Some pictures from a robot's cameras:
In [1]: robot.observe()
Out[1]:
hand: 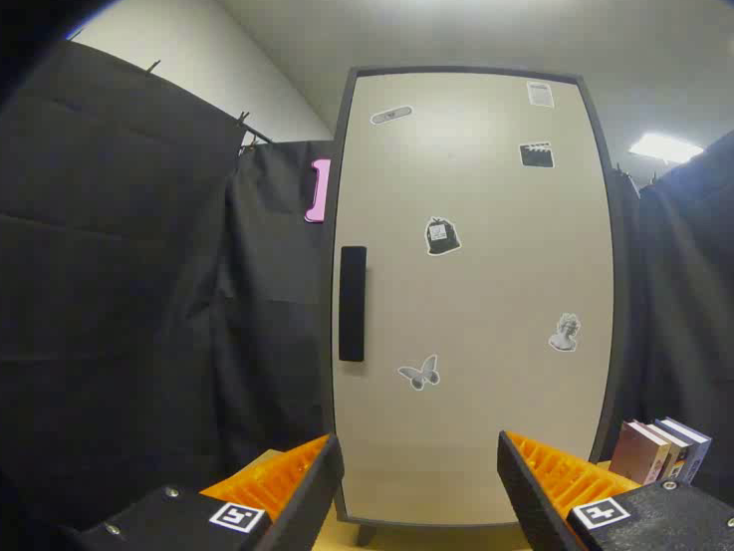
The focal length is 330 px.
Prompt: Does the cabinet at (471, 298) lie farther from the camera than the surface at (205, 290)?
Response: No

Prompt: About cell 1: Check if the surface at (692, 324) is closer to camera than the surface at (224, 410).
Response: Yes

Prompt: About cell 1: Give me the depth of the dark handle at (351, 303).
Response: 0.362 metres

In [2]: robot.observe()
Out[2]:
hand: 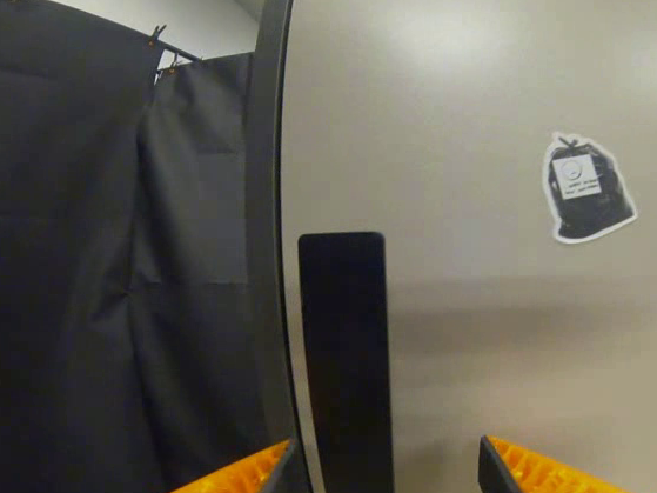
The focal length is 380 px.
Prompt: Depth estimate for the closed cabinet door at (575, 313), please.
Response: 0.129 metres

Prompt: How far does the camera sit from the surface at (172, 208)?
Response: 0.992 metres

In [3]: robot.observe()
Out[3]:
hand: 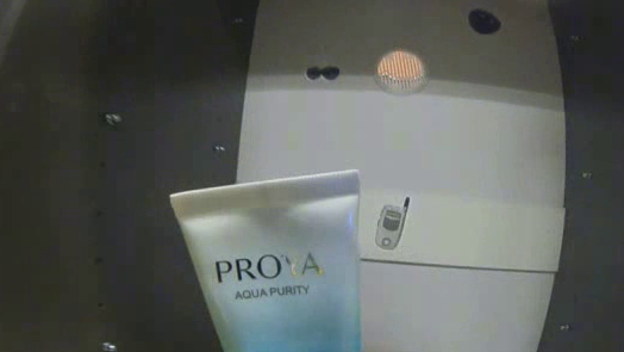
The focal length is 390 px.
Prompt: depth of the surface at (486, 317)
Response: 0.355 metres

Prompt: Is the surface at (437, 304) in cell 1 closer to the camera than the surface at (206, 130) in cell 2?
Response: Yes

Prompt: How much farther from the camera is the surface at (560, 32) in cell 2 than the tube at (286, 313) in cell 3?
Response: 0.041 metres

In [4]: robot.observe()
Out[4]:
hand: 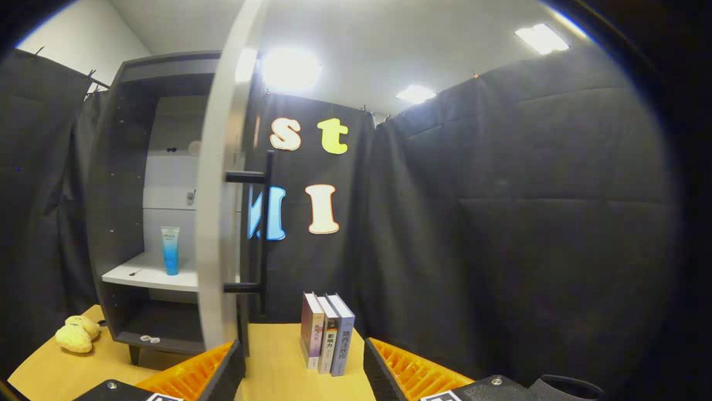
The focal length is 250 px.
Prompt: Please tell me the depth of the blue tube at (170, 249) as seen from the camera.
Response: 0.474 metres

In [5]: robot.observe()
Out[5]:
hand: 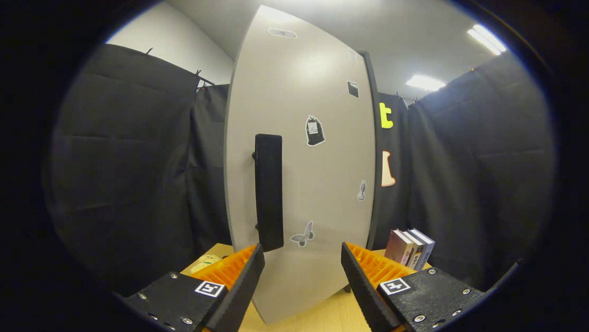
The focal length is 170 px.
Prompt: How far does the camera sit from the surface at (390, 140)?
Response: 1.209 metres

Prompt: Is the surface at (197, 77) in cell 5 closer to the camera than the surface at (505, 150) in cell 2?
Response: No

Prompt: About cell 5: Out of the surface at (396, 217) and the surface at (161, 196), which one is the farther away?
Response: The surface at (396, 217)

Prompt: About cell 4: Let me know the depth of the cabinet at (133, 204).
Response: 0.532 metres

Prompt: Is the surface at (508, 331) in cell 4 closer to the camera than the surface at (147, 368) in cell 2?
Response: Yes

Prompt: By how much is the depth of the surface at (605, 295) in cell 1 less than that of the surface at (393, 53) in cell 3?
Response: 0.092 metres

